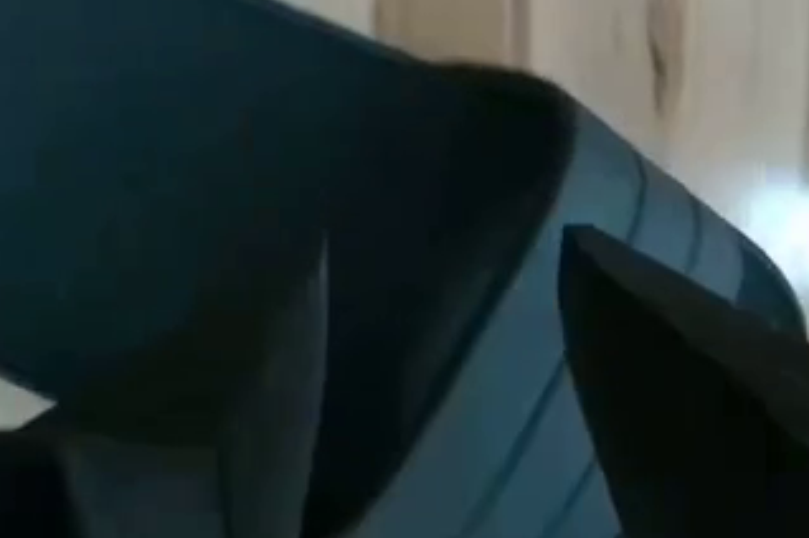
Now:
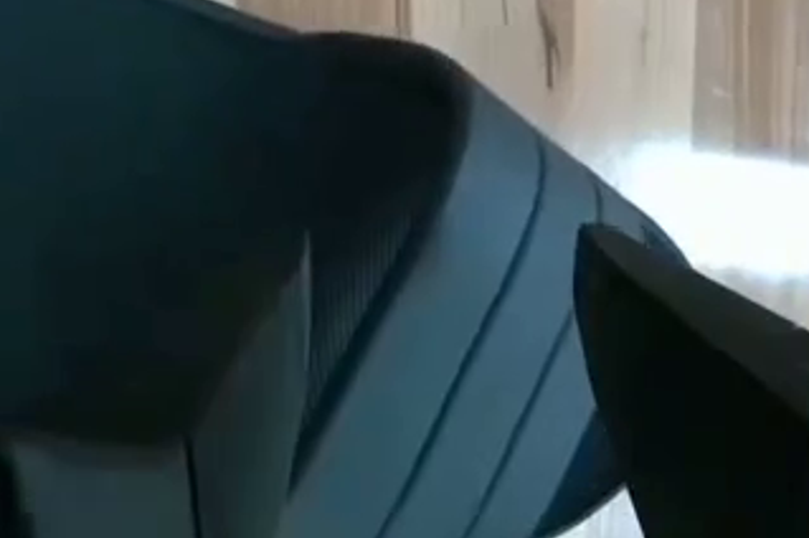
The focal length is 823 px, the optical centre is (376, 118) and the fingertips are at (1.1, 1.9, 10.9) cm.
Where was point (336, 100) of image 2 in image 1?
[456, 123]
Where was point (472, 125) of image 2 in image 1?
[576, 149]
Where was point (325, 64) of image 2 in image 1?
[449, 90]
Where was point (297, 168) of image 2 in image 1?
[422, 182]
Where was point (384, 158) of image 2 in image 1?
[501, 175]
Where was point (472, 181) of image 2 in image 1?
[573, 200]
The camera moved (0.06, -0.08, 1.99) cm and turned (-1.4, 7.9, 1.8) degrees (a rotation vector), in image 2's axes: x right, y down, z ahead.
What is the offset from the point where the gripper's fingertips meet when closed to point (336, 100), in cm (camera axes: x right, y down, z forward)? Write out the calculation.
In image 1: (456, 123)
Lens distortion: small
Corrected for the turn = (456, 123) rotated by (1.4, -7.9, -1.8) degrees = (342, 102)
Parallax in x = 342 - 336 = 6 px, too small to triangulate
Estimated depth: about 15.5 cm
Right of the camera = (x - centre x) * depth / focal length = (336 - 376) * 15.5 / 823 = -0.8 cm
Down from the camera = (y - centre y) * depth / focal length = (100 - 118) * 15.5 / 823 = -0.3 cm
Offset = (right, down, depth) - fingertips = (-0.8, -0.3, 15.5) - (1.1, 1.9, 10.9) = (-1.9, -2.2, 4.6) cm
If I closed now, would that point be between the fingertips? no
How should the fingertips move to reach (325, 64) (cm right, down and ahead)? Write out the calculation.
In image 1: (449, 90)
Lens distortion: small
Corrected for the turn = (449, 90) rotated by (1.4, -7.9, -1.8) degrees = (334, 69)
Parallax in x = 334 - 325 = 9 px, too small to triangulate
Estimated depth: about 15.8 cm
Right of the camera = (x - centre x) * depth / focal length = (325 - 376) * 15.8 / 823 = -1.0 cm
Down from the camera = (y - centre y) * depth / focal length = (64 - 118) * 15.8 / 823 = -1.0 cm
Offset = (right, down, depth) - fingertips = (-1.0, -1.0, 15.8) - (1.1, 1.9, 10.9) = (-2.1, -2.9, 4.9) cm
If I closed now, would that point be between the fingertips? no
